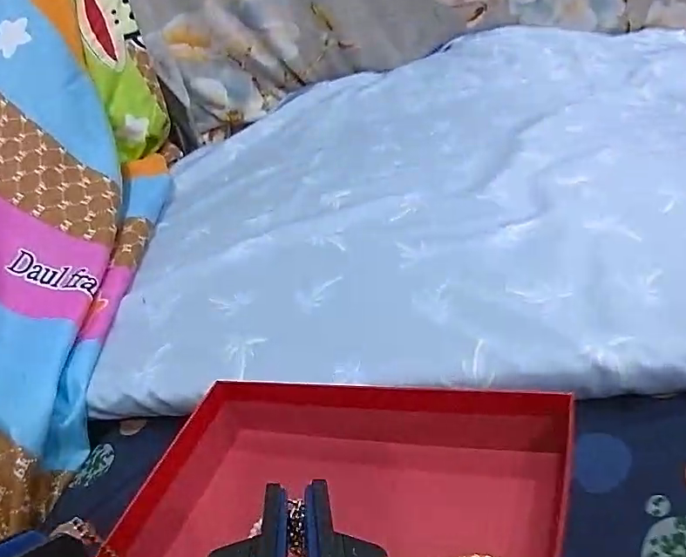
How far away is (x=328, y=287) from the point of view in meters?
0.454

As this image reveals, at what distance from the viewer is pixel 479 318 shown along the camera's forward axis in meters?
0.365

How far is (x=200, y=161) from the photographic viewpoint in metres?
0.844

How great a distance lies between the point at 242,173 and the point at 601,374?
607mm

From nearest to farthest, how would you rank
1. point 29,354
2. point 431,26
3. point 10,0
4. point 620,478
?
point 620,478
point 29,354
point 10,0
point 431,26

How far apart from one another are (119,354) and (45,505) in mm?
152

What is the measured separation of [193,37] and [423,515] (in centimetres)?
102.7

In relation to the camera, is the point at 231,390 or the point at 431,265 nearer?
the point at 231,390

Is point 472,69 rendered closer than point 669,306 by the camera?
No

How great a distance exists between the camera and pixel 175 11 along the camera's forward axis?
0.972 metres

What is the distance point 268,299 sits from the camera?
1.519 ft

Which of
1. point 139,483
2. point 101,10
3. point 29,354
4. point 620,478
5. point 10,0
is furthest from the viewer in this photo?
point 101,10

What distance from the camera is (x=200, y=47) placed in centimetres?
102.9

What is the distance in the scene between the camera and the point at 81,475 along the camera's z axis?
0.397m

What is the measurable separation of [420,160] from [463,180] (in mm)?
95

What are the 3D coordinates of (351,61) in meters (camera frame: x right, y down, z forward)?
(0.024, -0.439, 1.029)

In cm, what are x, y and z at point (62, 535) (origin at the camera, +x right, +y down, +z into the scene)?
(-9.3, 8.2, 14.6)

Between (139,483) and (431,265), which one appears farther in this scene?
(431,265)

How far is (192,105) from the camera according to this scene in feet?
3.465

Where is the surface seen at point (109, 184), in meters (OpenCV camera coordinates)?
(-0.297, -0.130, 0.648)

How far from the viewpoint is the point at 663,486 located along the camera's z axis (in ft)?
0.821

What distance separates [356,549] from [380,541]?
0.208 m

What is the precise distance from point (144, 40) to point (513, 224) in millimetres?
766
